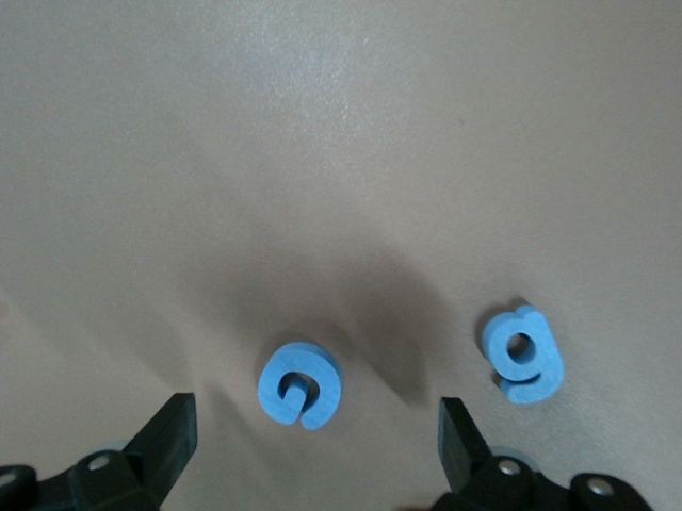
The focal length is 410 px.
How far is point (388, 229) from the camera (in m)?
0.155
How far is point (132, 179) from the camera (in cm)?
15.8
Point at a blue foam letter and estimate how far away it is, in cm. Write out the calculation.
Pixel: (294, 359)
Opposite edges: (292, 423), (309, 343)
Apparent size = √((309 - 292)² + (423 - 343)²) = 82 px
Physical size ≈ 3.1 cm
Depth = focal length × physical size / apparent size = 410 × 3.1 / 82 = 15.5 cm
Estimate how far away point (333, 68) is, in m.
0.148
